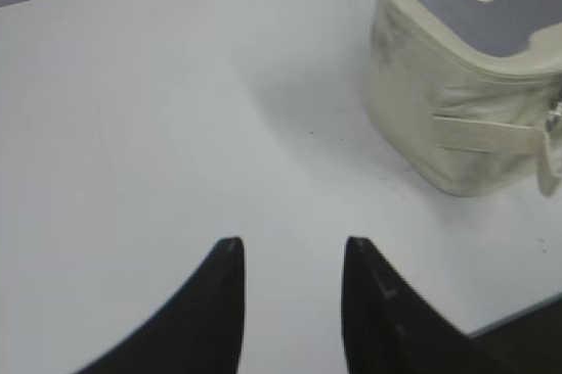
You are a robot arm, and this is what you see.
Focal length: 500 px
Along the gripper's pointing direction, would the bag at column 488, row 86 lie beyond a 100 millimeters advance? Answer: Yep.
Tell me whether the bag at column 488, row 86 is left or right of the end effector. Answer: right
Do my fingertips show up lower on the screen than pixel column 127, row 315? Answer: Nope.
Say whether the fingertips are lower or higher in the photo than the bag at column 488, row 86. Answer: Lower.
